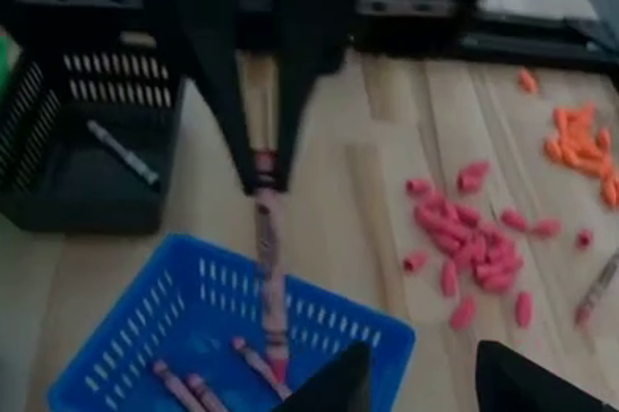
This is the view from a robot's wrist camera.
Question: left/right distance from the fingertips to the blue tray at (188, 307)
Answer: Maybe 0.132 m to the left.

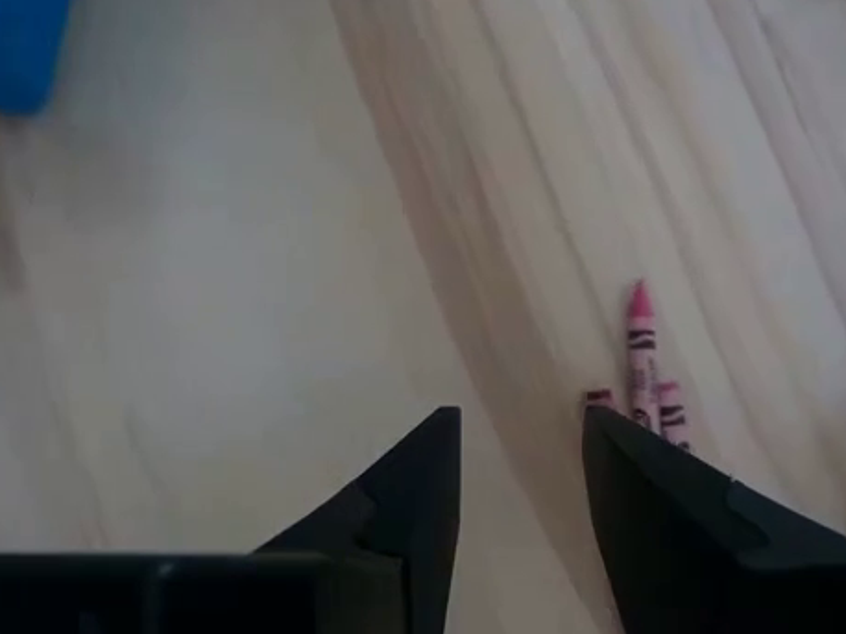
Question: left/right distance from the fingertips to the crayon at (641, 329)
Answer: Maybe 0.047 m to the right.

